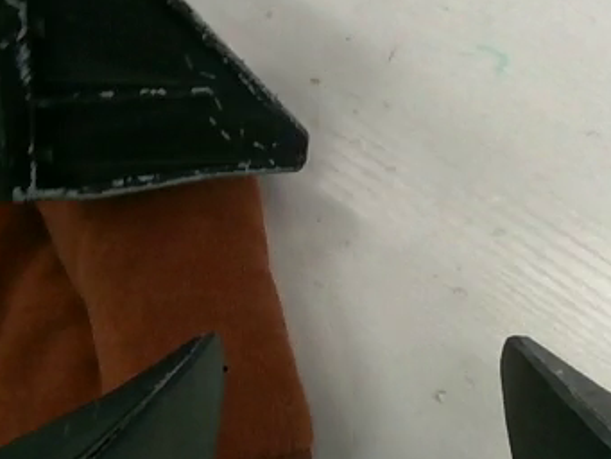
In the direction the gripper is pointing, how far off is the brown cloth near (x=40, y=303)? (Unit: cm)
6.2 cm
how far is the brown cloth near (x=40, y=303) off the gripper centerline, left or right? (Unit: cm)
Left by 11.0 cm
